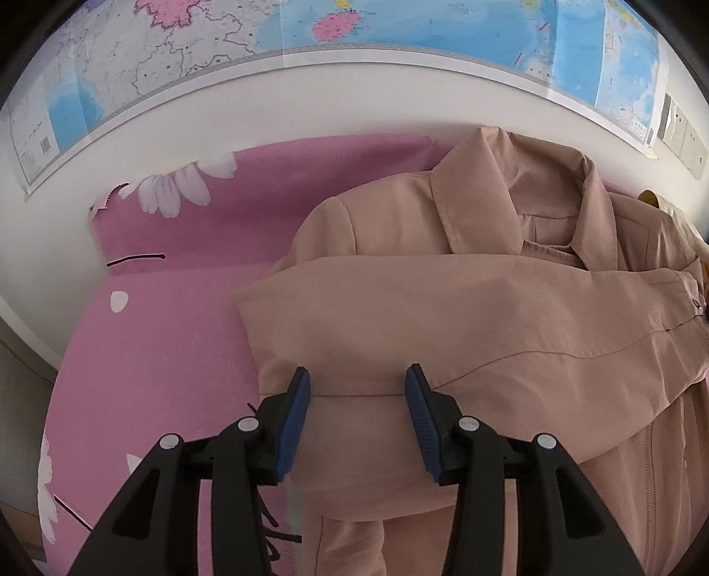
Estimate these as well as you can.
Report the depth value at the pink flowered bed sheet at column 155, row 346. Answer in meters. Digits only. 0.16
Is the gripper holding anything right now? No, its fingers are open with nothing gripped between them, though they may be touching the jacket.
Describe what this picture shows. A dusty-pink collared jacket lies with a sleeve folded across it on a pink flowered sheet, with a map on the wall behind and two black gripper fingers in the foreground.
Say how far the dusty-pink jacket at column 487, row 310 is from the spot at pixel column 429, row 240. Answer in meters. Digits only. 0.06
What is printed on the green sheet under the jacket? The sheet is pink, with white flowers.
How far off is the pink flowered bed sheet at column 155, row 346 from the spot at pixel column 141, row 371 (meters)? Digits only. 0.02
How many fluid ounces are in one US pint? There are 16 US fluid ounces in one US pint.
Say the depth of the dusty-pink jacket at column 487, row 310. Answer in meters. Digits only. 0.14
